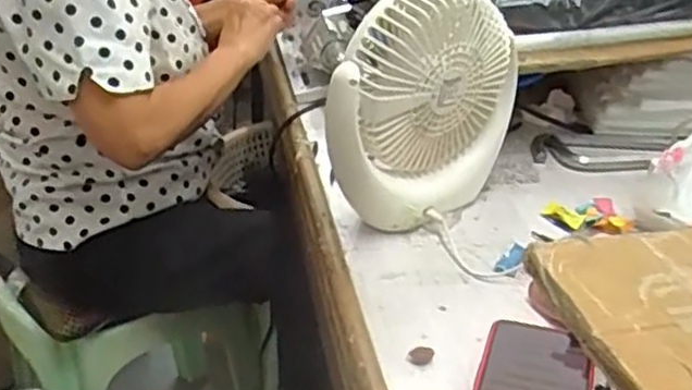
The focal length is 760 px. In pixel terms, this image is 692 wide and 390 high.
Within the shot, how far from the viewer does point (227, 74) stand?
940mm

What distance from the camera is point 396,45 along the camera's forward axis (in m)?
0.631

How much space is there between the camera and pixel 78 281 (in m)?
1.053

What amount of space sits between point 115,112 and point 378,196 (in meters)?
0.305

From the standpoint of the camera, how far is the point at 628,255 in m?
0.426

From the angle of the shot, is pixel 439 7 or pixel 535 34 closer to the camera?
pixel 439 7

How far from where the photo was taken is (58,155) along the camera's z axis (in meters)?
0.927

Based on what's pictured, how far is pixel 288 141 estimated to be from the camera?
887 mm

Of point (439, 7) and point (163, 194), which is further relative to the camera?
point (163, 194)

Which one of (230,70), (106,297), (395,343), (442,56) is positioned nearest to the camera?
(395,343)

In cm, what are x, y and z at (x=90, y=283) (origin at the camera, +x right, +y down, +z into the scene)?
(-34.5, 12.0, 105.7)

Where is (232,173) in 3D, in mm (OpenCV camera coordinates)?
(-189, -35, 1288)

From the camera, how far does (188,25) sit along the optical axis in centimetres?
97.5

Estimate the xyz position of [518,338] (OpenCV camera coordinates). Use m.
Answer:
(0.129, 0.107, 0.564)

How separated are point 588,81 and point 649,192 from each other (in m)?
0.293

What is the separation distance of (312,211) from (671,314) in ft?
1.344

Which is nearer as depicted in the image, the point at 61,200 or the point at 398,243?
the point at 398,243

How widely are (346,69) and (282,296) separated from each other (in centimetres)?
47.4

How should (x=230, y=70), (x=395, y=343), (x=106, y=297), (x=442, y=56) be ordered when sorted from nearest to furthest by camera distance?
1. (x=395, y=343)
2. (x=442, y=56)
3. (x=230, y=70)
4. (x=106, y=297)

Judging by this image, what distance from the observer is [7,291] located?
1094 mm

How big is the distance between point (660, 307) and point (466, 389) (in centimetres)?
17.7

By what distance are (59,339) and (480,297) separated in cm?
62.0

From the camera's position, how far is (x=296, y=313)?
1.016 meters
